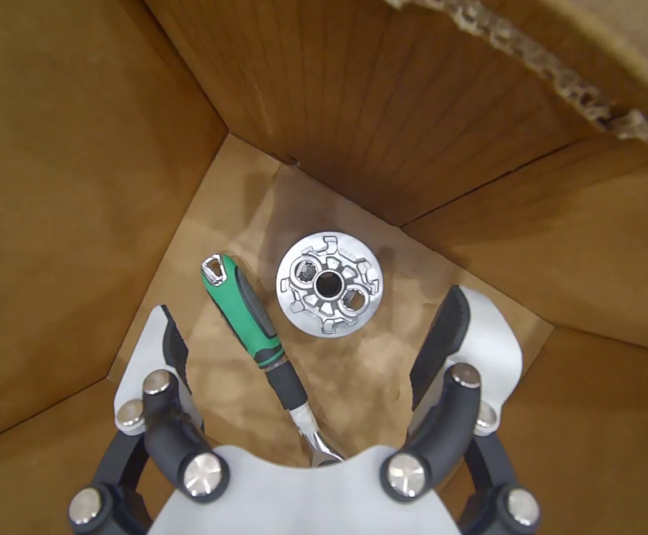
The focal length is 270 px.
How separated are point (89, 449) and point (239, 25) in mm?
233

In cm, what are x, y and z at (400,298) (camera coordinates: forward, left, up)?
(20.5, -5.6, -2.6)

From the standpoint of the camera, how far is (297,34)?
3.01 inches

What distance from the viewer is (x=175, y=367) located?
0.282 ft

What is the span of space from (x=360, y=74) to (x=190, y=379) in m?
0.23

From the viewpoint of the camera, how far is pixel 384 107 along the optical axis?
8.8cm

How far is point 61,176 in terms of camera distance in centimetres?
9.9

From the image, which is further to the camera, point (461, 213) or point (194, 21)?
point (461, 213)

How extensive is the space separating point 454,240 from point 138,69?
17.6 centimetres

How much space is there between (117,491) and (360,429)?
18.2 cm

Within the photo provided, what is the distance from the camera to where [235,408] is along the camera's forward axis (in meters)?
0.21

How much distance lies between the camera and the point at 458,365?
7.9 cm

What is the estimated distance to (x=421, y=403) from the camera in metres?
0.08

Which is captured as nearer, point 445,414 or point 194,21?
point 445,414

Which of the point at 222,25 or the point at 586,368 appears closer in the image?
the point at 222,25

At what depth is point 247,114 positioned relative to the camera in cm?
15.2

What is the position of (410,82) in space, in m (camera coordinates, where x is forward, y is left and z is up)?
(0.073, -0.023, 0.049)

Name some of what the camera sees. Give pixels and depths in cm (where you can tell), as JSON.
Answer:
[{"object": "metal disc", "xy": [330, 284]}, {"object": "green-handled ratchet", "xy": [244, 310], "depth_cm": 17.9}]
